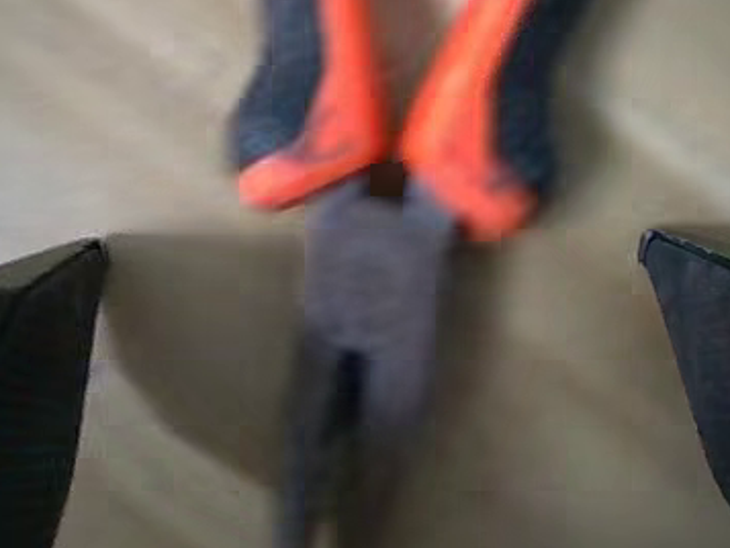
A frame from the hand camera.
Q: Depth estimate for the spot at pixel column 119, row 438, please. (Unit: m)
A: Somewhere near 0.105 m.
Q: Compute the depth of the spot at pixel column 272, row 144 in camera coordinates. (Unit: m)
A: Roughly 0.095 m.
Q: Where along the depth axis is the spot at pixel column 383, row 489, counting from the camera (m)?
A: It's about 0.105 m away.
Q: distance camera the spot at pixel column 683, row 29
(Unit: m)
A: 0.108 m, roughly.
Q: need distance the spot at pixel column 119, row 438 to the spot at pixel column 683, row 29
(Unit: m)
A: It comes to 0.092 m.
